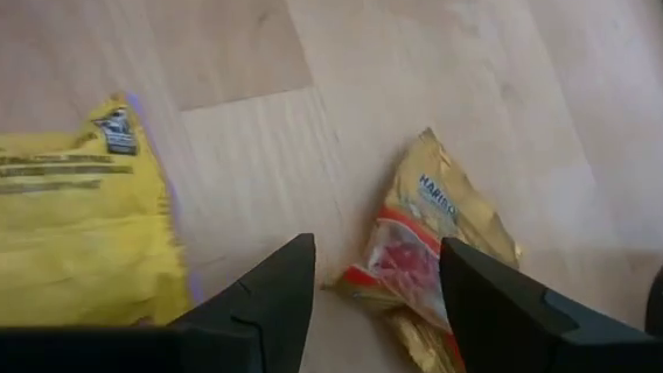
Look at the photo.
Question: Camera distance of the point at (x=520, y=276)? Tell me briefly.
Answer: About 7.8 cm from the camera.

Question: quick q: the point at (x=13, y=338) farther from cam than the point at (x=302, y=262)? (yes/no)
Answer: no

Question: Estimate the distance that separates the point at (x=13, y=338) and the point at (x=82, y=79). Tell me briefly.
Answer: Roughly 9.6 cm.

